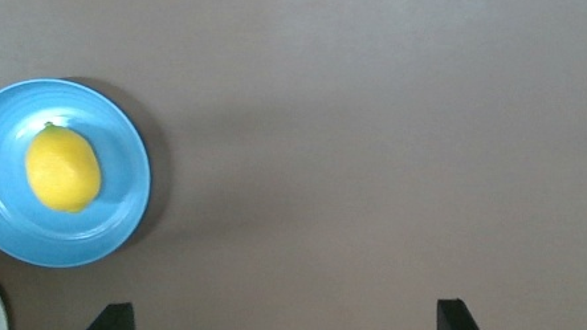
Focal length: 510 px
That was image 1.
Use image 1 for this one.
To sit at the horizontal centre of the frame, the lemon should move right.
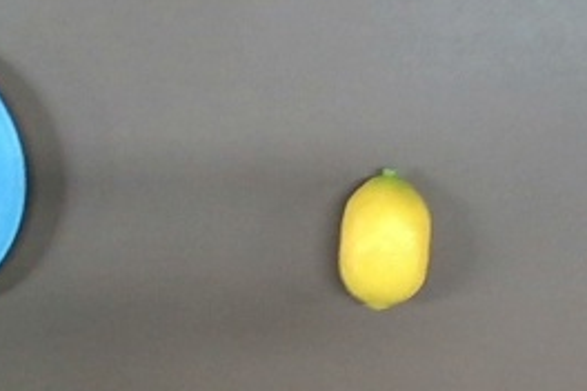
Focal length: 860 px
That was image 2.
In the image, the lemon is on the right.
